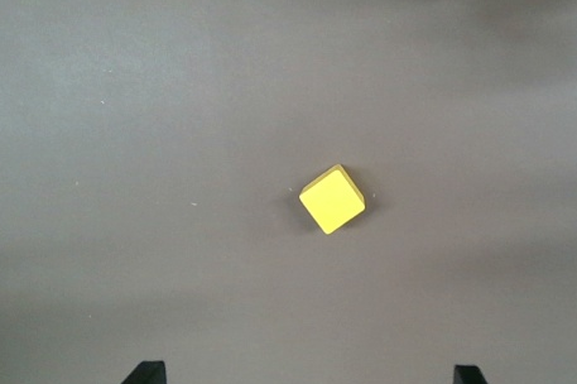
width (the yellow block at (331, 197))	5 centimeters
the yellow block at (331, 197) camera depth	48 centimeters
